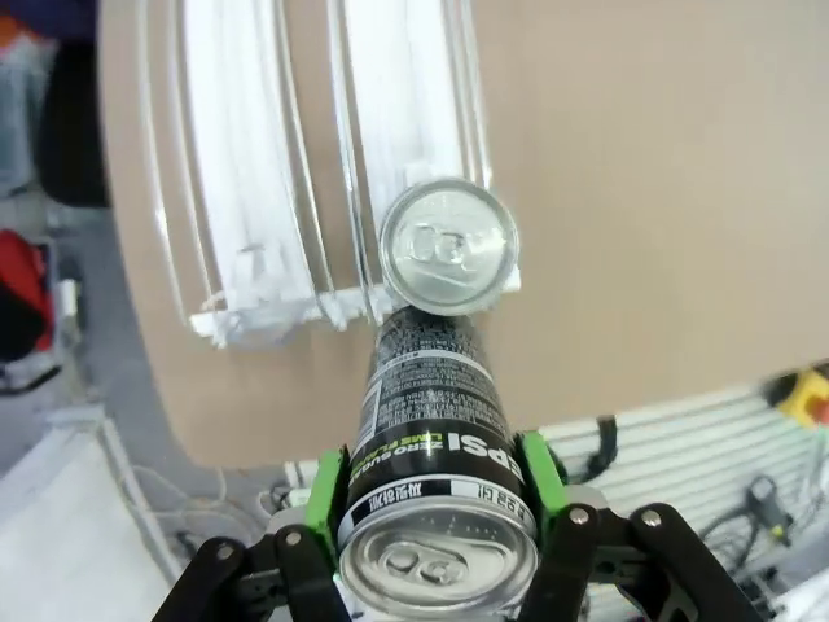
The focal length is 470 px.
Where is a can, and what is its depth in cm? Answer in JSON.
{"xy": [435, 534], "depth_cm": 10.5}
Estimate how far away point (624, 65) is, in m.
0.289
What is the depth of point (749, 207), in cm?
33.0
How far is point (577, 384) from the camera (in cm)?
37.3
